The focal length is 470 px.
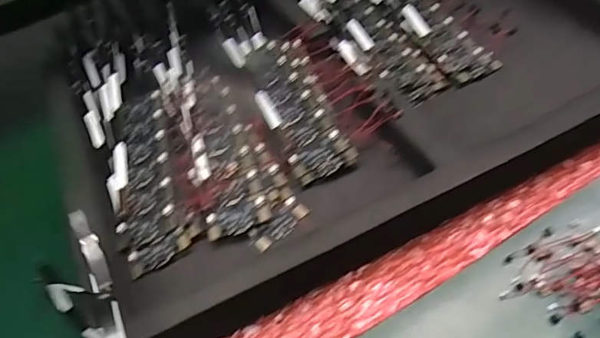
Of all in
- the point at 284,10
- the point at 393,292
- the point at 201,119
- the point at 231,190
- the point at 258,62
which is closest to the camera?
the point at 393,292

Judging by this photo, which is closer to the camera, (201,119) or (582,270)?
(582,270)

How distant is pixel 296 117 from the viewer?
0.332 m

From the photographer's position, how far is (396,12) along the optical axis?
1.342ft

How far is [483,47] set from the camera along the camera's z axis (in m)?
0.375

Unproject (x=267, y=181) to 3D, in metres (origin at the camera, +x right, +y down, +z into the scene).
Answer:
(-0.021, 0.008, 0.305)

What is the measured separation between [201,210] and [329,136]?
9.5 centimetres

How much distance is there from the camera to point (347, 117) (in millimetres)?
337

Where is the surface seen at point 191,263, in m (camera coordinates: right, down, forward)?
(-0.063, 0.055, 0.276)

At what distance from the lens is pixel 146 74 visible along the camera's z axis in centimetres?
40.5

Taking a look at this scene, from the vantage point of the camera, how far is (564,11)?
1.271 feet

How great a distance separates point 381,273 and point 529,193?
0.110 meters

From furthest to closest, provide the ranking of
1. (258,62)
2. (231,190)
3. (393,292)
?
(258,62)
(231,190)
(393,292)

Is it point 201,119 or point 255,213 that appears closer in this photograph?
point 255,213

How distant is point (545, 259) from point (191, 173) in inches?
8.66

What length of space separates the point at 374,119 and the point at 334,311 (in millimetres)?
125

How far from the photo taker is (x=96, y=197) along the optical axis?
0.302 meters

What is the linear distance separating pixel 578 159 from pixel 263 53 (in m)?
0.240

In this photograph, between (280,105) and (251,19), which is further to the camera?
(251,19)

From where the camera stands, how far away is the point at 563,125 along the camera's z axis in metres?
0.290

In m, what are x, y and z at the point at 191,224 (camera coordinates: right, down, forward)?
(-0.066, 0.034, 0.288)

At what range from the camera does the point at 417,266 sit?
0.277m

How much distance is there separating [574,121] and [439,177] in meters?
0.094
